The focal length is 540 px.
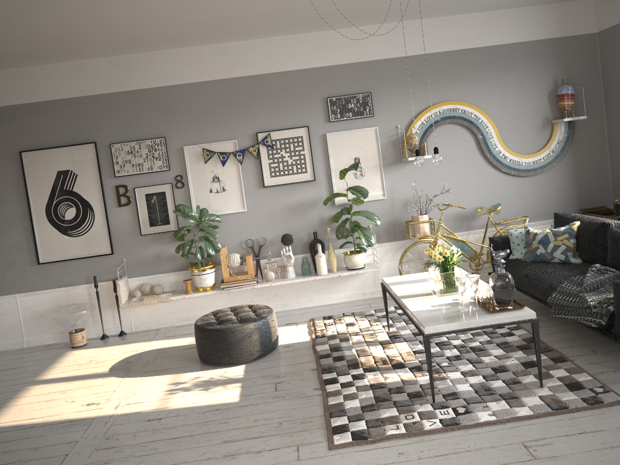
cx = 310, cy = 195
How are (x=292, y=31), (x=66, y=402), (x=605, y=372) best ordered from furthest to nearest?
(x=292, y=31) > (x=66, y=402) > (x=605, y=372)

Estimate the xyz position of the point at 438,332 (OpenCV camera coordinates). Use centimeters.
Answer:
(80, 85, 333)

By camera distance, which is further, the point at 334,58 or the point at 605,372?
the point at 334,58

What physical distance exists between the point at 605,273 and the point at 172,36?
171 inches

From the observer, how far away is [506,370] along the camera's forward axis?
3.70m

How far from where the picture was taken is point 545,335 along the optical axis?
4275 millimetres

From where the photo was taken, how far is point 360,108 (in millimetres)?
5899

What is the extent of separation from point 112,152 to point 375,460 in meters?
4.28

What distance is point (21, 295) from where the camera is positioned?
5.83 m

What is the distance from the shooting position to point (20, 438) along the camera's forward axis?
3664 mm

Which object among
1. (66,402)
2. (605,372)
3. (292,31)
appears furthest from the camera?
(292,31)

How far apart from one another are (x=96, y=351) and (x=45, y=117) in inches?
99.6

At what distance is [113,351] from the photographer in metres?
5.31

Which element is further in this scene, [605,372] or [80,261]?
[80,261]

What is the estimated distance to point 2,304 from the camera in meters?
5.85

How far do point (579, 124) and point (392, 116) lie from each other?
2.13 meters

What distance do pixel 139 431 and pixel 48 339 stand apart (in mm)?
2926

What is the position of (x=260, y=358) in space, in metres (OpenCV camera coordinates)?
(-0.42, 1.39, 4.59)

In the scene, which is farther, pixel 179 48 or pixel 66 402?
pixel 179 48

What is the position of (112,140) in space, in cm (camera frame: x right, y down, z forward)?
(-214, -60, 580)

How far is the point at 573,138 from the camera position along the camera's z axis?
606 centimetres

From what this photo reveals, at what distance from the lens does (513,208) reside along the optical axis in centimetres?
608

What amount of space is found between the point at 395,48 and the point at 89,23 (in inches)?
123
